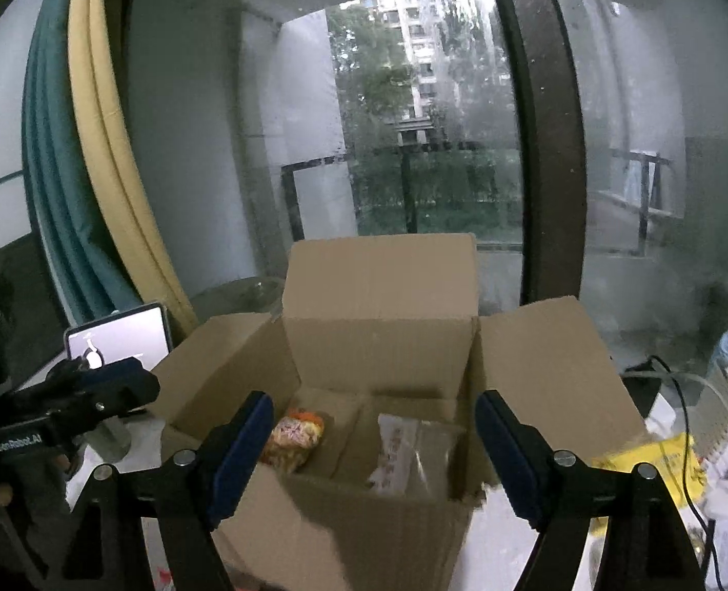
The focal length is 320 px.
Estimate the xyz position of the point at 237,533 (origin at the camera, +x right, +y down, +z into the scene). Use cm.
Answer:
(-10.2, 18.5, 18.1)

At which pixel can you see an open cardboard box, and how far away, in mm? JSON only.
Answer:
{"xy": [378, 286], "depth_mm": 402}

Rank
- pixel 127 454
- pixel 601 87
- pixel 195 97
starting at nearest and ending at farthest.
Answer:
pixel 601 87 → pixel 127 454 → pixel 195 97

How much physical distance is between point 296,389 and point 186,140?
489 millimetres

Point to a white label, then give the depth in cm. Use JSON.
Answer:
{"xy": [403, 449], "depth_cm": 29.6}

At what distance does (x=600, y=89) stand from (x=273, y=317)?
52.9 centimetres

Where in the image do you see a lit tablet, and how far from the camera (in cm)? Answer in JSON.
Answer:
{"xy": [123, 338], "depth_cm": 41.4}

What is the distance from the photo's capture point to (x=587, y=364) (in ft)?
0.660

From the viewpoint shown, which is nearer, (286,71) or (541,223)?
(541,223)

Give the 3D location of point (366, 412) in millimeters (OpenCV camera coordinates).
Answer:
(3, 155, 400)

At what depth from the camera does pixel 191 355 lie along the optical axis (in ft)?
1.140

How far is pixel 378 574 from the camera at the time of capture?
14.8cm

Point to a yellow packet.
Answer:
(655, 459)

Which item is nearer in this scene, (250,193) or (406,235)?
(406,235)

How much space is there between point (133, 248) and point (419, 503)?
48.3 centimetres

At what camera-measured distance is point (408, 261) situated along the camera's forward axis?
399mm

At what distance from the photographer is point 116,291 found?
1.388ft

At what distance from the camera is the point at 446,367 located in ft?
1.261

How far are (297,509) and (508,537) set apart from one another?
0.654ft

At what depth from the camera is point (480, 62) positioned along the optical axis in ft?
0.990

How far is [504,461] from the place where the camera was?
3.14 inches
